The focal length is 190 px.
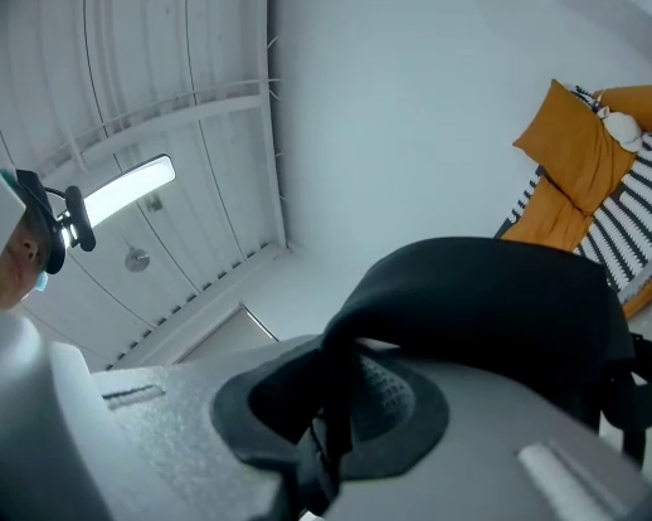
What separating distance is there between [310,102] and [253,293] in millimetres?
2381

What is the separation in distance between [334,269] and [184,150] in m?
2.245

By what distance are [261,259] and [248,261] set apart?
19.0 cm

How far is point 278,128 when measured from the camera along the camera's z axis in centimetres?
177.6

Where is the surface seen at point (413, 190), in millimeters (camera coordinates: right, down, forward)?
(664, -524, 1295)

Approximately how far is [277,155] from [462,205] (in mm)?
1976

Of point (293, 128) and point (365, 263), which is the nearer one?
point (293, 128)

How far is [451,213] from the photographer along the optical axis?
1198 millimetres

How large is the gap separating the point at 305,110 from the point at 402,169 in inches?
41.64

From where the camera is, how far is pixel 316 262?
2.805 m

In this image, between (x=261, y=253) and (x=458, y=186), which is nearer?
(x=458, y=186)

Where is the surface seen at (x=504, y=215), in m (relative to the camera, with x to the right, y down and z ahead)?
(1.164, -0.269, 0.933)

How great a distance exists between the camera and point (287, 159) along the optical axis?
1.989m

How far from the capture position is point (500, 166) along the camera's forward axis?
0.792 m

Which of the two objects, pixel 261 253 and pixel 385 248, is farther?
pixel 261 253

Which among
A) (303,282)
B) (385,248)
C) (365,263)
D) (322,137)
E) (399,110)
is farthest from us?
(303,282)

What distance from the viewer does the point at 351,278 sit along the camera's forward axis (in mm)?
2531

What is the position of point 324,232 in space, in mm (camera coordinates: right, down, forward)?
(-25, -351, 2340)

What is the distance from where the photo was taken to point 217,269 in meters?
2.413

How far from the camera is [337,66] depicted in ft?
3.288

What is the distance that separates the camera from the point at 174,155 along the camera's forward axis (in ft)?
4.207

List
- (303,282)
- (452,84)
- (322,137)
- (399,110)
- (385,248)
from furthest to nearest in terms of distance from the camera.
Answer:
(303,282), (385,248), (322,137), (399,110), (452,84)

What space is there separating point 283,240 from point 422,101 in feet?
8.167
